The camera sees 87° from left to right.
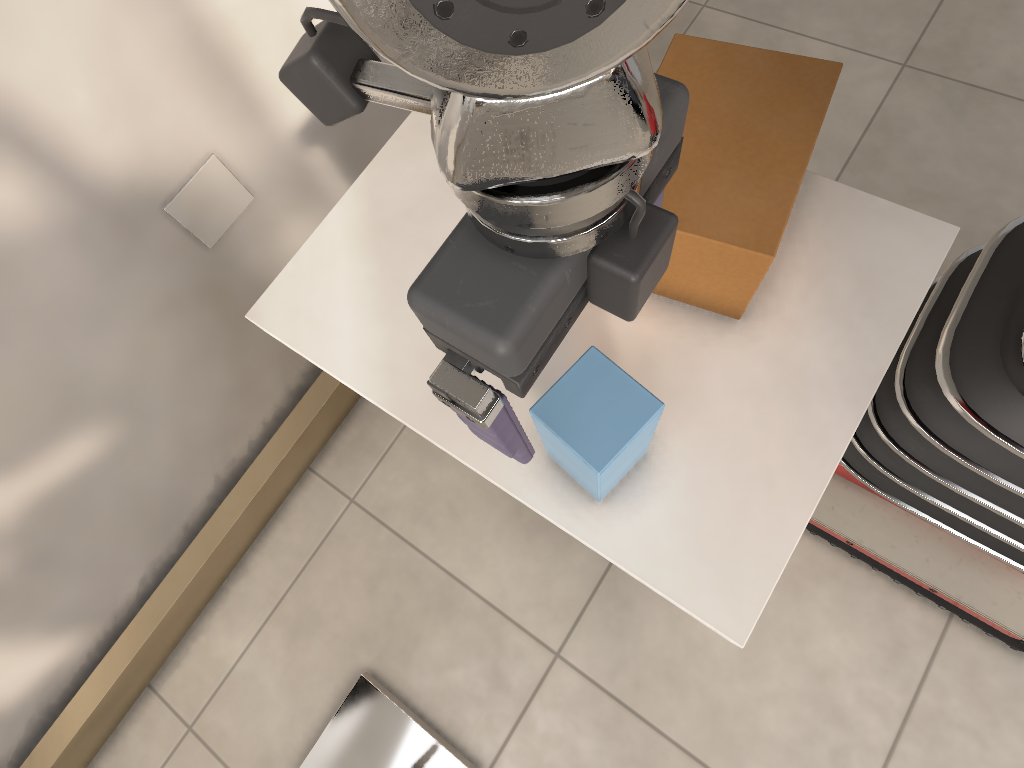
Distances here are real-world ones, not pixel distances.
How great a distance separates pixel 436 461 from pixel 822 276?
971 millimetres

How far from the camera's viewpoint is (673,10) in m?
0.100

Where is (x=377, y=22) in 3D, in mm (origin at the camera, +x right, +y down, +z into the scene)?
(-24, -64, 96)

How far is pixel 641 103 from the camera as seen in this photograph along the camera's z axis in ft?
0.417

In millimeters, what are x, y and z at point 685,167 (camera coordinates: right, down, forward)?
(157, -196, 488)

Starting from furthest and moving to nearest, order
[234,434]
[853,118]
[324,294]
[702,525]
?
[853,118]
[234,434]
[324,294]
[702,525]

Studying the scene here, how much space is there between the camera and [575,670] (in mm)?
1137

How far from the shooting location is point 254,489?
49.22 inches

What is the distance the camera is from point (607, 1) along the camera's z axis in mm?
95

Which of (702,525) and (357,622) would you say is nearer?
(702,525)

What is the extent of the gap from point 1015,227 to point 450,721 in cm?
128.5

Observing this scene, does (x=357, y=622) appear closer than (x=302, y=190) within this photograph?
No

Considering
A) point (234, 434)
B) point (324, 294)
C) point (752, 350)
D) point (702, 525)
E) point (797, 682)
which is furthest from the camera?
point (234, 434)

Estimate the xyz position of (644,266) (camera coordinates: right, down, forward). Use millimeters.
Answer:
(46, -41, 189)

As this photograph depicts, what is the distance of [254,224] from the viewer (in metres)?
0.999

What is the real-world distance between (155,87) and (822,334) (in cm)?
91.2

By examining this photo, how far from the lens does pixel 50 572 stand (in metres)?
1.003

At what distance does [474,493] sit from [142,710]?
0.908m

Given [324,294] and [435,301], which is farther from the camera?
[324,294]

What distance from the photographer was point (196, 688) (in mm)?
1242

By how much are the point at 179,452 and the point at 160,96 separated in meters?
0.684

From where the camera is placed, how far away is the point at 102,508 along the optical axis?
102.9 centimetres

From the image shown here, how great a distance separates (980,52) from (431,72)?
6.762 feet
